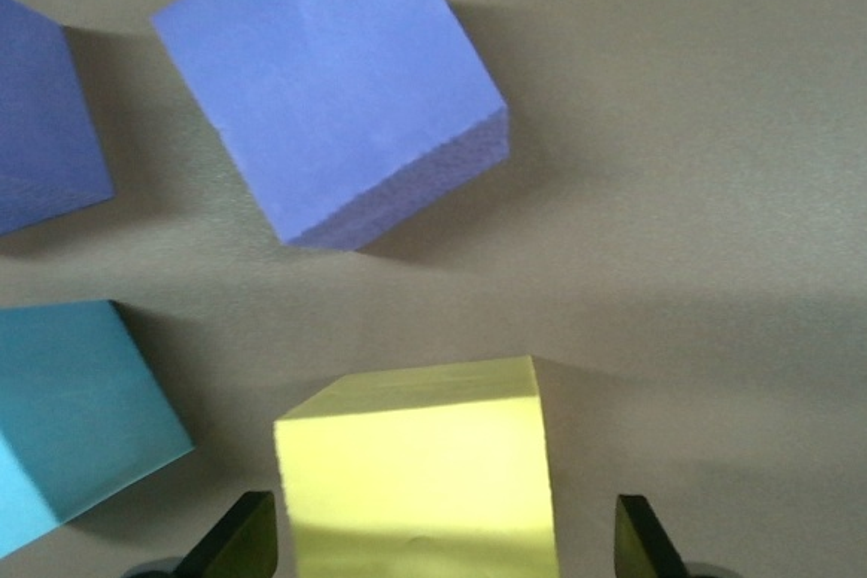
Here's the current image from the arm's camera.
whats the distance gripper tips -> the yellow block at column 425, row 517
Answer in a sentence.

The Euclidean distance from the gripper fingertips to the yellow block at column 425, row 517 is 3.6 cm.

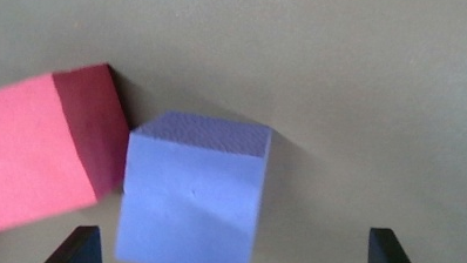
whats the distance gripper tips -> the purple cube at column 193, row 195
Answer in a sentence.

The Euclidean distance from the gripper fingertips to the purple cube at column 193, row 195 is 4.2 cm.

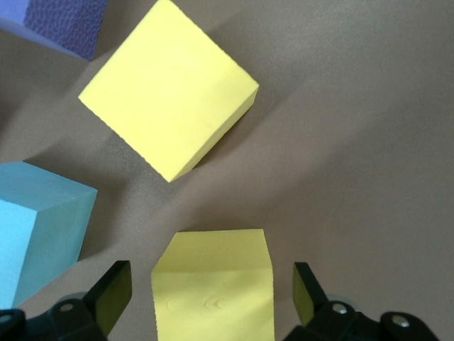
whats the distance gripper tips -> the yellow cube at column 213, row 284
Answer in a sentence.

The Euclidean distance from the gripper fingertips to the yellow cube at column 213, row 284 is 3.0 cm.

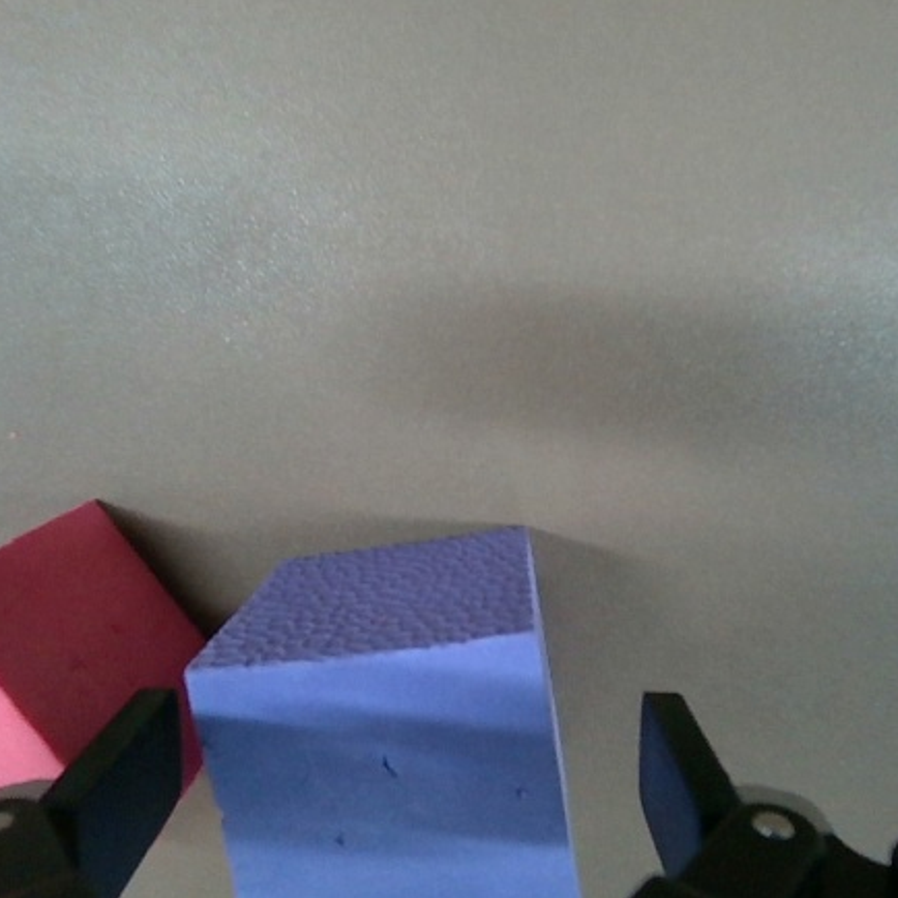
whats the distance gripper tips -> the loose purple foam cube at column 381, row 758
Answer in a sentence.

The Euclidean distance from the gripper fingertips to the loose purple foam cube at column 381, row 758 is 3.2 cm.

